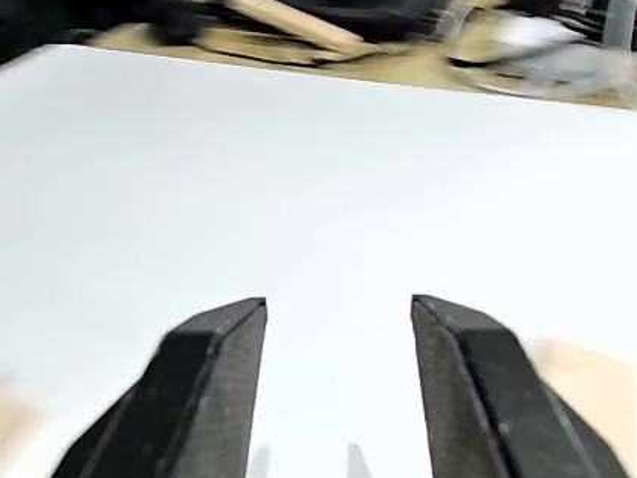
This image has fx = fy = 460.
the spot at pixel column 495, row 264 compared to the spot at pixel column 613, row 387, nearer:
the spot at pixel column 613, row 387
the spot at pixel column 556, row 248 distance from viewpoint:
22.8 cm
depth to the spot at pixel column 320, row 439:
16.6 cm
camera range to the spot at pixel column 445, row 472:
7.1 cm
